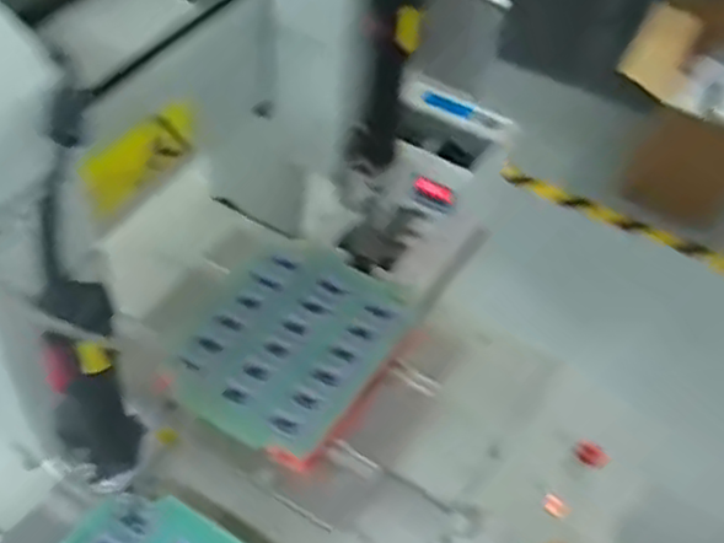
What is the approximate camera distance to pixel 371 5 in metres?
0.665

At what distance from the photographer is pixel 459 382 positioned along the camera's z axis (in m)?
0.824

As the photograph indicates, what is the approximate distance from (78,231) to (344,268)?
418mm

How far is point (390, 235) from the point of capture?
91.0cm

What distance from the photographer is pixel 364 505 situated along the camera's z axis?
0.749 meters

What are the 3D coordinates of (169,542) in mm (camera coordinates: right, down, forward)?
(-153, 215, 650)

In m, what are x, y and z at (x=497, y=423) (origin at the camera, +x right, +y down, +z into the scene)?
(0.129, 0.148, 0.829)

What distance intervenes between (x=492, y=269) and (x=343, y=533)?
1484 mm

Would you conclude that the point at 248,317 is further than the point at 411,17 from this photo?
Yes

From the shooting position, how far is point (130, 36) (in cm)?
67.6

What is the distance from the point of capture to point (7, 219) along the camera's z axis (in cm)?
42.4

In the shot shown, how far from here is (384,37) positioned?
688 mm

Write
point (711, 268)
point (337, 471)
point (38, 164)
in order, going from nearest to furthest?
1. point (38, 164)
2. point (337, 471)
3. point (711, 268)

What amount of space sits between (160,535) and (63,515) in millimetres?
92

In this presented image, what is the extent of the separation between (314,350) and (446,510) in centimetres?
19.1

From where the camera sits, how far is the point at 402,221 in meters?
0.909

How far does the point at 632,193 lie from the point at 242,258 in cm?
179.6

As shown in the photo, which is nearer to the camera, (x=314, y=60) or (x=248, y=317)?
(x=314, y=60)

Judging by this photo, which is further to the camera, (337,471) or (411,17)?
(337,471)

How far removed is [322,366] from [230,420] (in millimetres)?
104

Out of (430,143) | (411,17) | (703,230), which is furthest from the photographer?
(703,230)

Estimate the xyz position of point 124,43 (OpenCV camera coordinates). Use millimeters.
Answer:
(-188, -177, 678)

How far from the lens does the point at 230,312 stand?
0.822 metres
